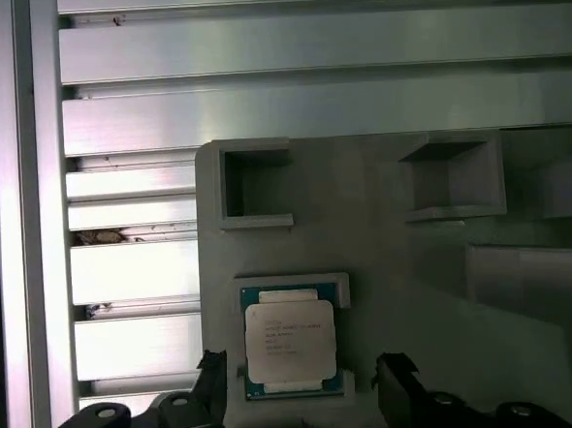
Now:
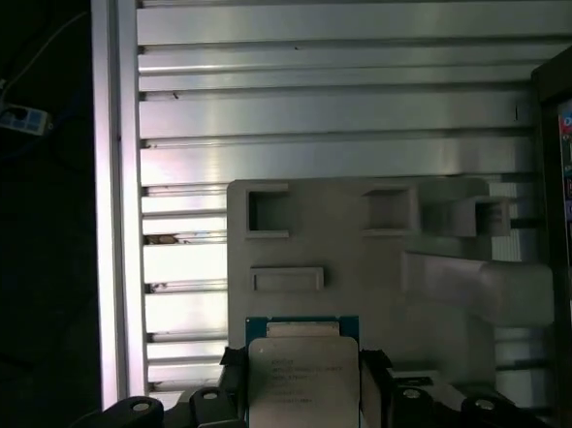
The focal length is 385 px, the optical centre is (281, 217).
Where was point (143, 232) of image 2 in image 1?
[69, 227]
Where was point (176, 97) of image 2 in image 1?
[118, 24]
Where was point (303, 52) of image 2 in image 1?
out of view
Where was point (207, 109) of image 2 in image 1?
[167, 39]
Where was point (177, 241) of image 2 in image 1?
[125, 239]
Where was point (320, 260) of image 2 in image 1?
[342, 263]
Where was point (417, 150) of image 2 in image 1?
[481, 93]
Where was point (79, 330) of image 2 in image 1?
hidden
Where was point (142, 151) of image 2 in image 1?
[65, 103]
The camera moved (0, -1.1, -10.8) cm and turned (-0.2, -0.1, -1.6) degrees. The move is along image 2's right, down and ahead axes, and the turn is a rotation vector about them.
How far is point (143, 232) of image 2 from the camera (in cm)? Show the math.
Match in image 1: (69, 227)
Lens distortion: small
Corrected for the turn = (69, 227) rotated by (0.2, 0.1, 1.6) degrees = (70, 220)
Shift in x = 70 − 143 = -73 px
Pixels from centre = 70 − 281 = -211 px
Depth = (focal length × move right − pixels from centre × move ahead) ÷ shift = (385 × 0 − (-211) × (-10.8)) ÷ (-73) = (0 − 2278.8) ÷ (-73) = -2278.8 ÷ (-73) = 31.2 cm
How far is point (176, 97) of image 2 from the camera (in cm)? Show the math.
Match in image 1: (118, 24)
Lens distortion: small
Corrected for the turn = (118, 24) rotated by (0.2, 0.1, 1.6) degrees = (124, 18)
Shift in y = 18 − 97 = -79 px
Pixels from centre = 18 − 217 = -199 px
Depth = (focal length × move down − pixels from centre × move ahead) ÷ shift = (385 × (-1.1) − (-199) × (-10.8)) ÷ (-79) = (-423.5 − 2149.2) ÷ (-79) = -2572.7 ÷ (-79) = 32.6 cm
